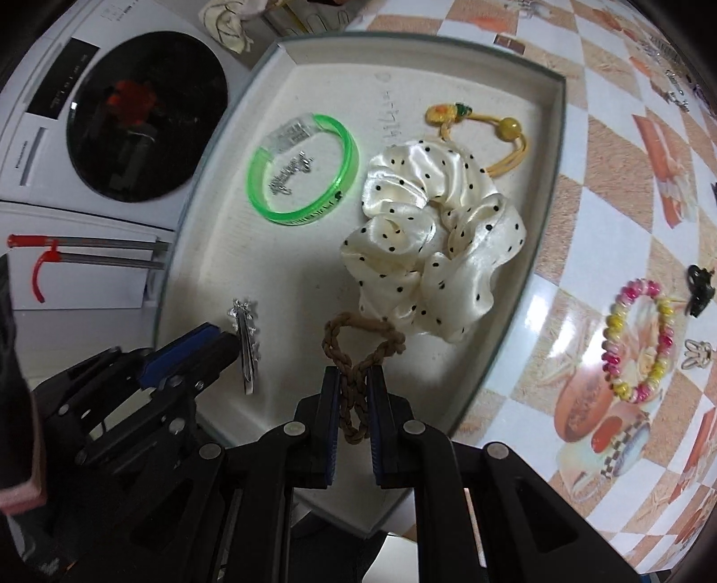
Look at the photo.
the point at <582, 274> distance from viewpoint	0.11m.
the point at <185, 310> z-depth	0.20m.
the point at <427, 421> observed depth	0.14m.
